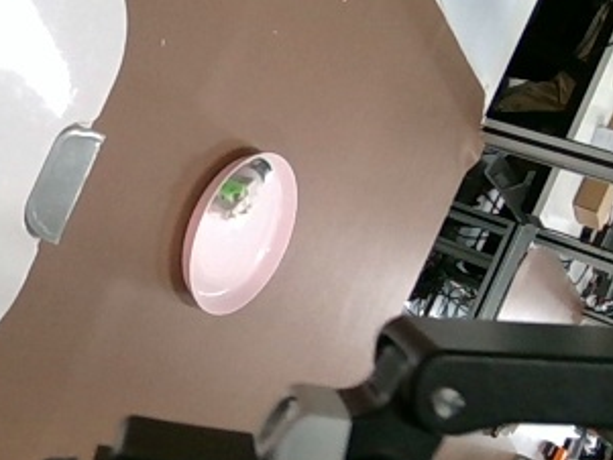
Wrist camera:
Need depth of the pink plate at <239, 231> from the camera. roughly 32.0 inches
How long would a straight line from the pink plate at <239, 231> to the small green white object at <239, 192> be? roughly 1.8 inches
